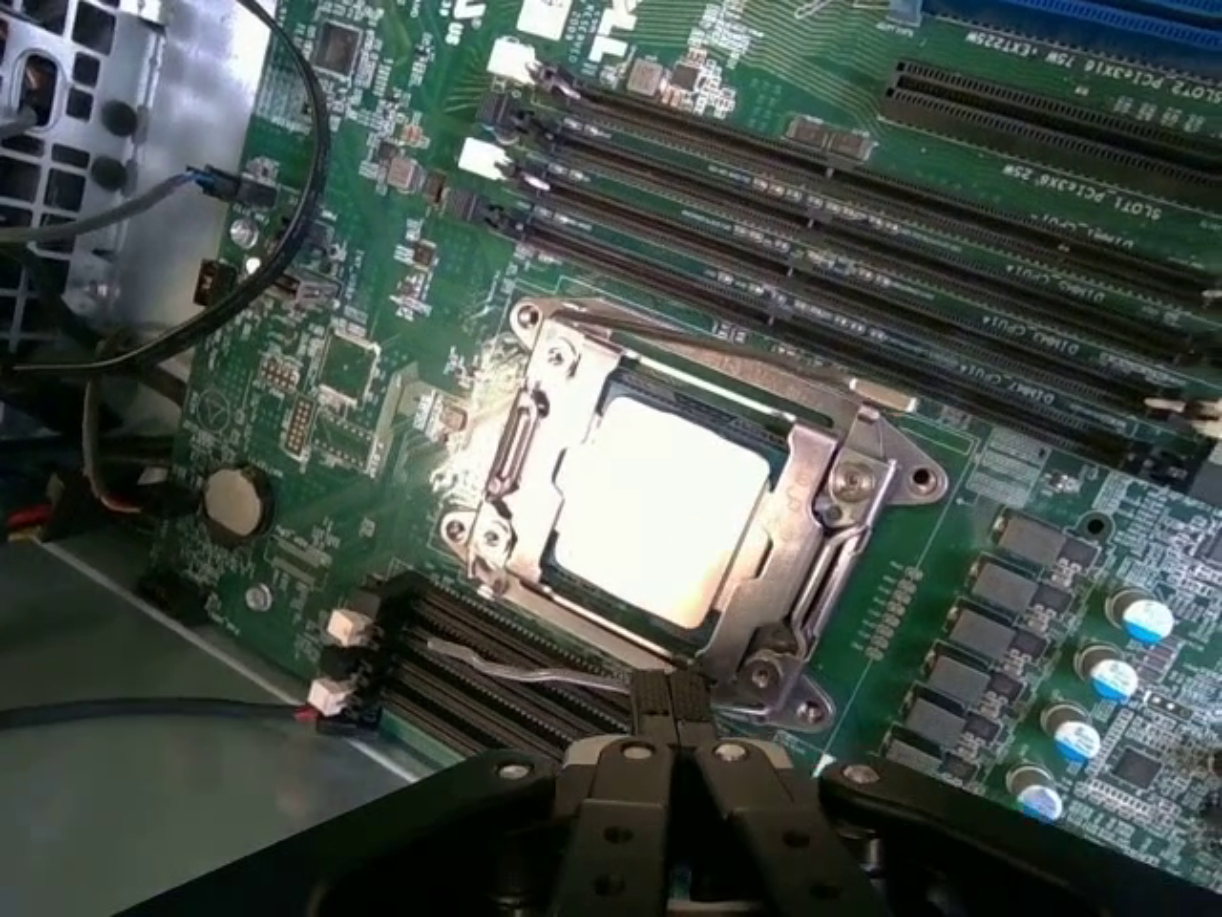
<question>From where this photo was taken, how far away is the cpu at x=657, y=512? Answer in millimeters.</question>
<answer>163 mm</answer>
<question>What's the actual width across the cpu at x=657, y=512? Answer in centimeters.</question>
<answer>3.9 cm</answer>
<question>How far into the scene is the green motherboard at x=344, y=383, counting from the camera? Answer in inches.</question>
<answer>7.7 in</answer>
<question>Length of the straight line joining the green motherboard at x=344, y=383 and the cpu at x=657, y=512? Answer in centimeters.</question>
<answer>9.2 cm</answer>
